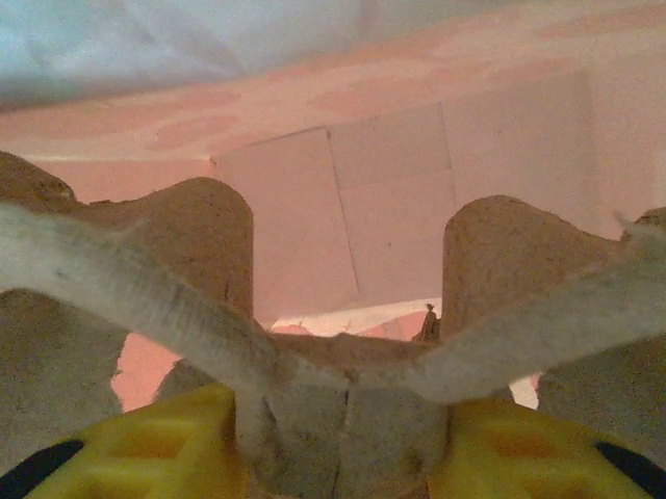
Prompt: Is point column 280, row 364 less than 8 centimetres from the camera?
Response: yes

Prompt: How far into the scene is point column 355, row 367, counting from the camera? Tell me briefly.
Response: About 6 centimetres from the camera.

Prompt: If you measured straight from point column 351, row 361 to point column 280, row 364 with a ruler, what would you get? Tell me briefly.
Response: About 1 centimetre apart.

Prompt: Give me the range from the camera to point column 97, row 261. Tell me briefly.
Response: 5 centimetres.

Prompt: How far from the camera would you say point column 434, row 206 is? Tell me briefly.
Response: I'd estimate 24 centimetres.

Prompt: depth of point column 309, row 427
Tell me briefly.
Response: 6 centimetres from the camera.

